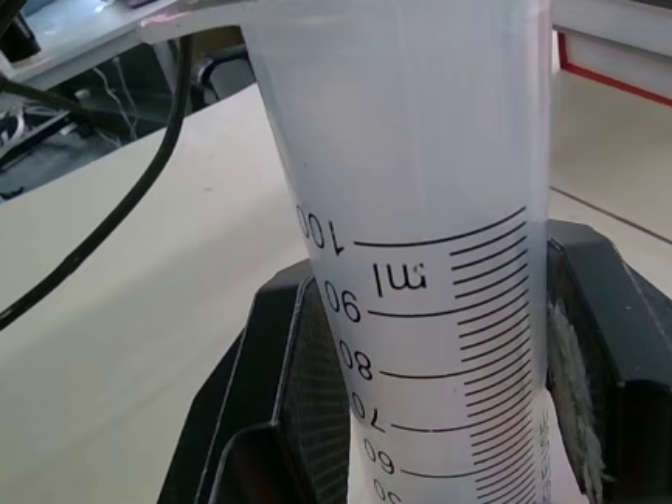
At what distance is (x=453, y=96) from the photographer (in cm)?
6.2

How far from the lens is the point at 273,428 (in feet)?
0.202

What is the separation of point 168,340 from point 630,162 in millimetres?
280

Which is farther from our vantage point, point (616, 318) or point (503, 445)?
point (503, 445)

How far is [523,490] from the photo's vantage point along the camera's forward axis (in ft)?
0.310

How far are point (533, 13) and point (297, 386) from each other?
1.85 inches

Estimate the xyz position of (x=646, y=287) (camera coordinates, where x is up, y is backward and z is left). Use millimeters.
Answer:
(-4, -67, -35)

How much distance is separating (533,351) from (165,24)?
60 millimetres

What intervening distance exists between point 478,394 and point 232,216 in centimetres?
33.7

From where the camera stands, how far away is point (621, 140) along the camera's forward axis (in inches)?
14.43

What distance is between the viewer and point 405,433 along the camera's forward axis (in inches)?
3.37

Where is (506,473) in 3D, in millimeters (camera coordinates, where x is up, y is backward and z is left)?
(-33, -90, -26)

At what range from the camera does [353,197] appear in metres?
0.068

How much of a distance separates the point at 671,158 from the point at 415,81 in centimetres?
34.0

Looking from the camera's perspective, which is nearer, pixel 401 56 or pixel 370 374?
pixel 401 56

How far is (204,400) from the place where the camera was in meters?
0.066

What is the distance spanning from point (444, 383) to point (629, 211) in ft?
0.914

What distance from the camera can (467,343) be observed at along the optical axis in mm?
75

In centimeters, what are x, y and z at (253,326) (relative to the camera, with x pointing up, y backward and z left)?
(-0.9, -7.2, 0.9)

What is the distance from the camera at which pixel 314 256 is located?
0.078 meters
